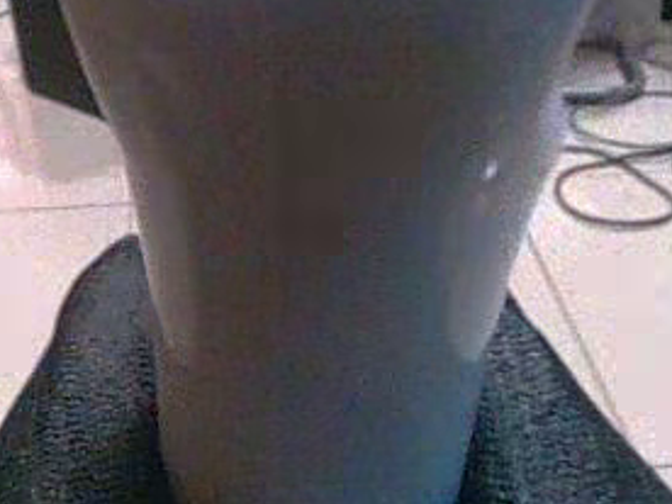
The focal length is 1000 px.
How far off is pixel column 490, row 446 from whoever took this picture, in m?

Looks like 0.065 meters.

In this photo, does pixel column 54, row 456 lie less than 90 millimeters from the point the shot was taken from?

yes

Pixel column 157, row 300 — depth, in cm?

5.9 centimeters or so.

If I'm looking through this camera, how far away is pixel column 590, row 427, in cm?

Looks like 6.7 centimeters.

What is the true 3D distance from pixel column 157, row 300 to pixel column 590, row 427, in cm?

Around 2.9 centimeters, point to point.

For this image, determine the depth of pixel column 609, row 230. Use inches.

Roughly 49.4 inches.

